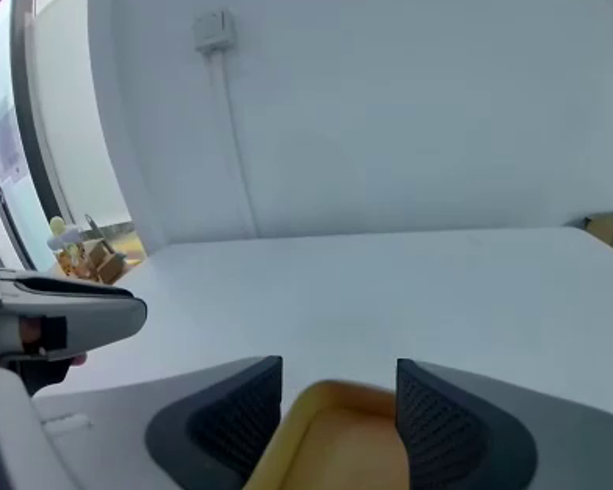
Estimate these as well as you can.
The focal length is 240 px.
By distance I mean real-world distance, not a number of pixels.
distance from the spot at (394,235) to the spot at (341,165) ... 20 cm
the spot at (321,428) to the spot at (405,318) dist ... 18 cm
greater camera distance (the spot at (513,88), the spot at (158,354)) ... the spot at (513,88)
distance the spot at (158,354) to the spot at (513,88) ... 90 cm
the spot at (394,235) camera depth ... 50 cm
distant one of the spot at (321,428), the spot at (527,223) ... the spot at (527,223)
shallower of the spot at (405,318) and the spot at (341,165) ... the spot at (405,318)
